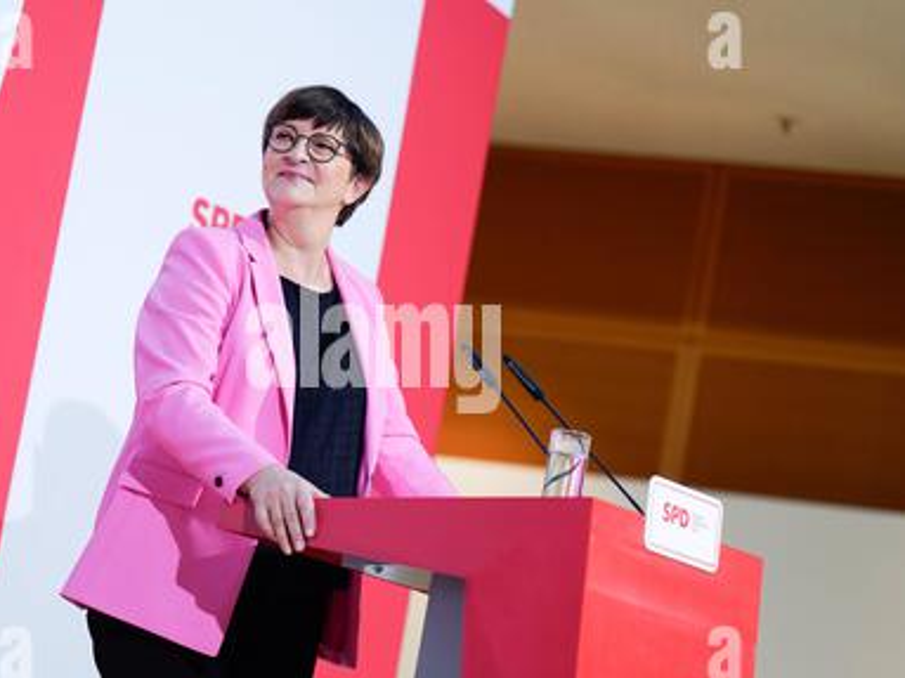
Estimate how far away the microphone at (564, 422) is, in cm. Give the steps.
Opposite edges: (503, 353), (643, 514)
Physical size parallel to the image plane ≈ 33.2 cm
Size in the image = √((643 − 503)² + (514 − 353)²) = 213 px
Focal length ≈ 4680 px
Depth = focal length × physical size ÷ size in the image = 4680 × 33.2 ÷ 213 = 729.5 cm
